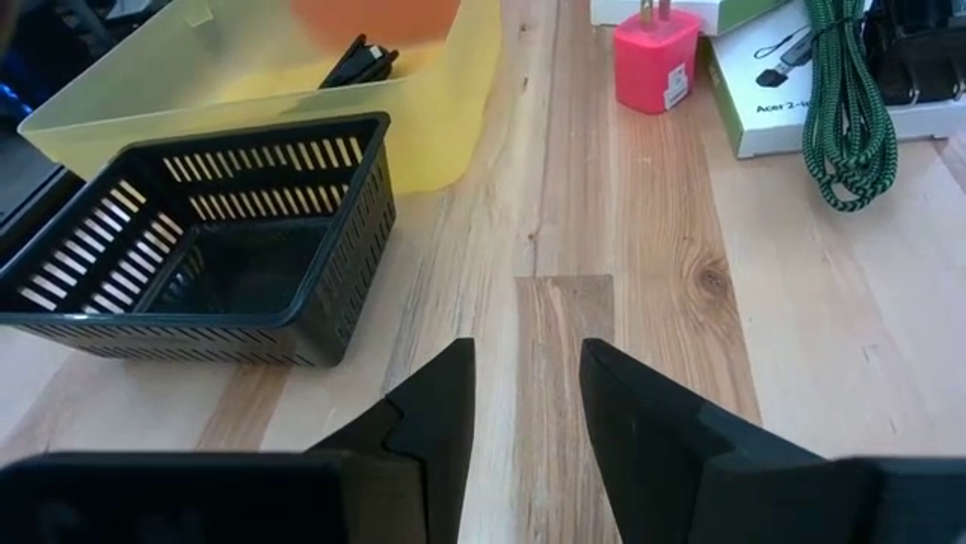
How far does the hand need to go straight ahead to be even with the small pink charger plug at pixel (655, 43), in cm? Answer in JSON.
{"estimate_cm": 15.7}
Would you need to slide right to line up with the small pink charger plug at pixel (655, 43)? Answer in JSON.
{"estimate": true}
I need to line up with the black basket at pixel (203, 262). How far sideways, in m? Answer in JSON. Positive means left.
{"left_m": 0.162}
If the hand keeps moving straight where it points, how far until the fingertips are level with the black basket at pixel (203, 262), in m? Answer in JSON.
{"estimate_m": 0.150}
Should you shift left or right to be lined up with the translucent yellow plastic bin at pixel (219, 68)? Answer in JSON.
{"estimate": "left"}
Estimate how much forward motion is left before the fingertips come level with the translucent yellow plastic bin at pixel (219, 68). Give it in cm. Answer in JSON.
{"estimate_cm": 33.3}
